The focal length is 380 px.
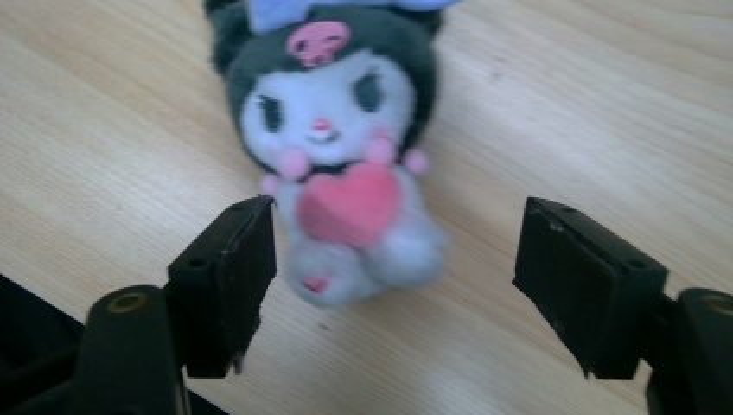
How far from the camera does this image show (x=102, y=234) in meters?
0.16

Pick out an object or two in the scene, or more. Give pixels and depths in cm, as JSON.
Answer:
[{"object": "plush toy", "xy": [341, 147], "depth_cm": 11.6}]

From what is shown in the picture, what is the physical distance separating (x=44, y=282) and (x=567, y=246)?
204 millimetres

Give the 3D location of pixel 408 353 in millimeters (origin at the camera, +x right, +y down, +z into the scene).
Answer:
(18, 62, 158)

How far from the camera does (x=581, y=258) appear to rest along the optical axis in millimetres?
76

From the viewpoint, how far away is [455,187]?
0.16 meters

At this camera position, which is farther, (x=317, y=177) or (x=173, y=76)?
(x=173, y=76)

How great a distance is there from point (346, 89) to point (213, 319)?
2.96 inches

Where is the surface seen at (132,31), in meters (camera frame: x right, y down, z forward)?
(-0.102, -0.076, 0.163)

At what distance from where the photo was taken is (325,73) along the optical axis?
0.11 meters

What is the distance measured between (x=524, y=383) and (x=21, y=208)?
23.0 cm

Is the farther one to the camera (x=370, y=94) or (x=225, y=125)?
(x=225, y=125)

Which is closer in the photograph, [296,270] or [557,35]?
[296,270]

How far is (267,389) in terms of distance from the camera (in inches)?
6.30

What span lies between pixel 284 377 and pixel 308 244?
0.08 meters

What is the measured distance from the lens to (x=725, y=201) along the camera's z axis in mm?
154

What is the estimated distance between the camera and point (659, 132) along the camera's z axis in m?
0.15

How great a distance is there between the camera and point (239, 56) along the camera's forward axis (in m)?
0.12
